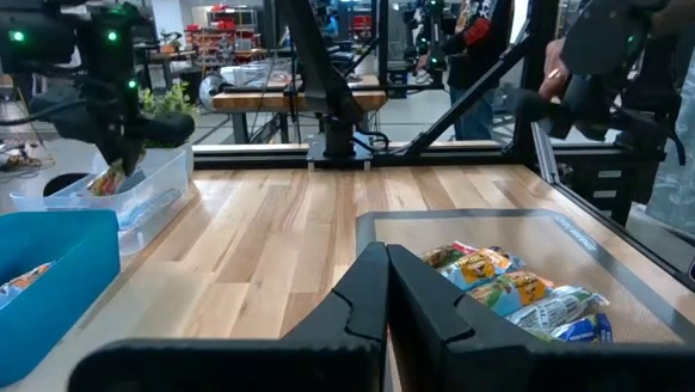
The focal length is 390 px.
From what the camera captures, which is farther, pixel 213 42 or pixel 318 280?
pixel 213 42

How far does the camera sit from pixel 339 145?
750mm

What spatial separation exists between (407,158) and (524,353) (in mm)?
727

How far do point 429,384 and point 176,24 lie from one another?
4.429 meters

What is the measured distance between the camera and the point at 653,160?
0.691 meters

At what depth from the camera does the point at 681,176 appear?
1574mm

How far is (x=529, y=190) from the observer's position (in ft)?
2.068

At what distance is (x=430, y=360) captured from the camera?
6.4 centimetres

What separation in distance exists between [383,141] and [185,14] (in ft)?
12.242

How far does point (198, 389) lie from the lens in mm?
34

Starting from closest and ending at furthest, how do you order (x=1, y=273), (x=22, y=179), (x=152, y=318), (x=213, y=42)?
(x=152, y=318) → (x=1, y=273) → (x=22, y=179) → (x=213, y=42)

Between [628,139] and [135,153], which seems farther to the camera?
[628,139]

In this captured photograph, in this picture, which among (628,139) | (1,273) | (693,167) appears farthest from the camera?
(693,167)

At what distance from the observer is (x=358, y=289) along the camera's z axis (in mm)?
74

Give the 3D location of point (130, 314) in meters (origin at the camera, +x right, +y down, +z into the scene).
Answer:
(-0.207, 0.114, 0.371)

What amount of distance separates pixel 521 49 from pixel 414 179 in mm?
287

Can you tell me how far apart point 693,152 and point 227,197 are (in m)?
1.802

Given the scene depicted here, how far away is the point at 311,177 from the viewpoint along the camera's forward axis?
0.727 meters

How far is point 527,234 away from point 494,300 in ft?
0.675

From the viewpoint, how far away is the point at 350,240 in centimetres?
50.0

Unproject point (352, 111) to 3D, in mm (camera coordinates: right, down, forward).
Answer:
(11, -158, 728)

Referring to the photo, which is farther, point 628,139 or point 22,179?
point 22,179

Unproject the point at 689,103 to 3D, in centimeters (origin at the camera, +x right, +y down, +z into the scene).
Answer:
(135.3, -36.6, 148.0)
